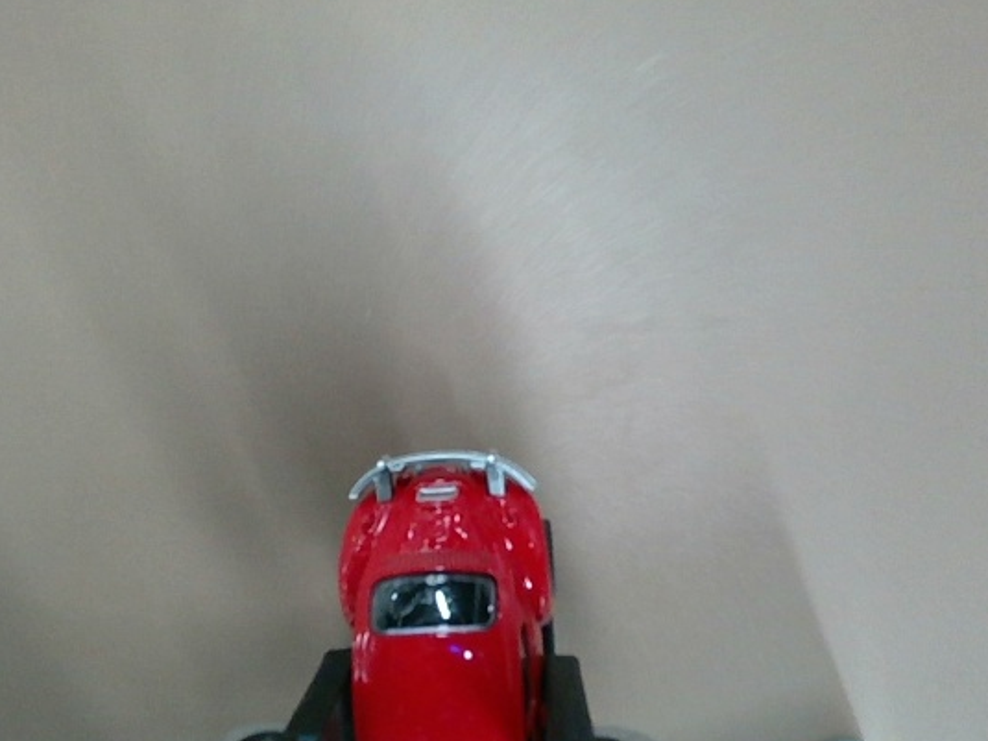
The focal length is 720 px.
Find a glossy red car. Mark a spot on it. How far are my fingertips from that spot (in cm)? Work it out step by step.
Where the fingertips would meet: pixel (456, 697), depth ~ 16.4 cm
Glossy red car: pixel (447, 549), depth ~ 14.2 cm
Forward = object depth - fingertip depth = 14.2 - 16.4 = -2.2 cm
Right of the fingertips ~ 0.0 cm
Down from the fingertips ~ -3.7 cm
Straight-line distance = sqrt(forward**2 + right**2 + down**2) = sqrt((-2.2)**2 + 0.0**2 + (-3.7)**2) = 4.3 cm
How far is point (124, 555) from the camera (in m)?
0.235
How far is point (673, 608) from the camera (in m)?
0.248
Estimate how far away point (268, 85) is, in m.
0.209
